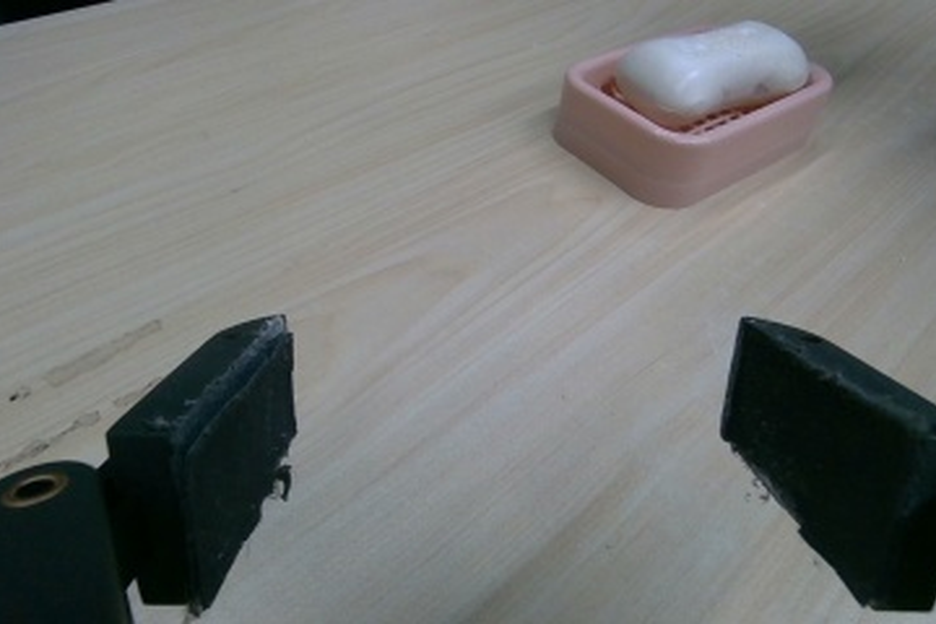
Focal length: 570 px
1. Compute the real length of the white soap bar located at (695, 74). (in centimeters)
I make the white soap bar located at (695, 74) about 9.0 cm.
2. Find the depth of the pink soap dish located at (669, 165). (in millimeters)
Estimated at 247 mm.
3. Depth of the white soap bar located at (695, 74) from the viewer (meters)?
That's 0.248 m.
